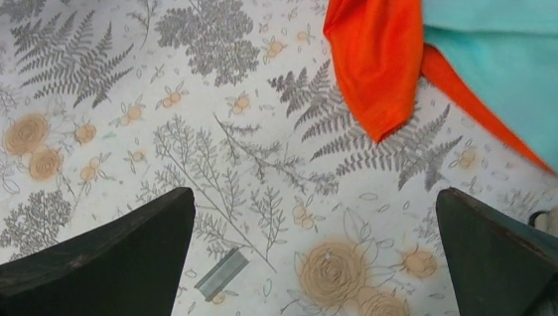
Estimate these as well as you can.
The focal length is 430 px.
> camera to pixel [156, 267] distance pls
I need it in cm. Round it.
12 centimetres.
> Work out how far pixel [342, 152] is from the camera's viewpoint. I need it in cm. Round it.
31 centimetres.
> Give me the difference in range between pixel [27, 56] and pixel [330, 221], the first being farther. I need it in cm. Round it.
14 centimetres.
> From the camera, how far is pixel [532, 57] in cm? Round it.
28 centimetres.
> the depth at pixel [470, 144] in cm? Round it.
29 centimetres.
